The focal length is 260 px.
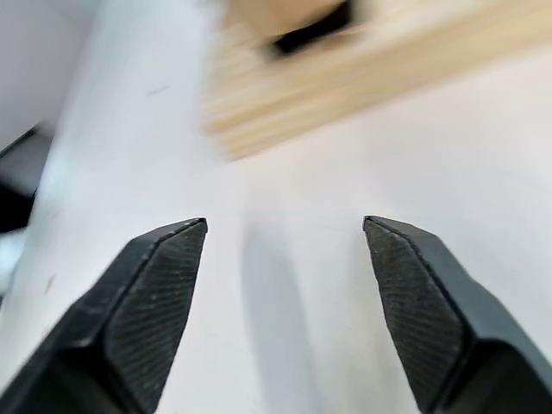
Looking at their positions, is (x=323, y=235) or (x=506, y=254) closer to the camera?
(x=506, y=254)

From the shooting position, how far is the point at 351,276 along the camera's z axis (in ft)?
0.312

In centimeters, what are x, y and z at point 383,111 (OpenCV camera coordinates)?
(4.3, -4.4, 11.3)

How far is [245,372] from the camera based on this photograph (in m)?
0.101

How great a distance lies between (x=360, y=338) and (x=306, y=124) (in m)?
0.094

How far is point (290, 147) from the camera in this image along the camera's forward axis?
0.417 ft

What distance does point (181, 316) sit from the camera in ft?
0.260

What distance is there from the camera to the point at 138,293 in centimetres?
5.7

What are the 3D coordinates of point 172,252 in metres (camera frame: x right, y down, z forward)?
(-0.030, 0.011, 0.072)

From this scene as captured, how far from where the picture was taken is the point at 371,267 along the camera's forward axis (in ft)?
0.306

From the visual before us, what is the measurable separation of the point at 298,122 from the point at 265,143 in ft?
0.066

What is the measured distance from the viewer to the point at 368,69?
108 millimetres

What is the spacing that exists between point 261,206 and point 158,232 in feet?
0.181

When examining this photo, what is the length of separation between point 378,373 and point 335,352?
0.014 m

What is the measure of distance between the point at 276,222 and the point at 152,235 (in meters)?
0.056

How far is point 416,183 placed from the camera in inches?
3.78

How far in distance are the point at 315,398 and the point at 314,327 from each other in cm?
2.2

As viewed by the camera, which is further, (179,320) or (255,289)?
(255,289)

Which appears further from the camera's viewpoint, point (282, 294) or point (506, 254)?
point (282, 294)

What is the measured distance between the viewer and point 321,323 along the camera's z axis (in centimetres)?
9.5

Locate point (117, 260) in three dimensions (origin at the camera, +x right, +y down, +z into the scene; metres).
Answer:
(-0.040, 0.011, 0.063)
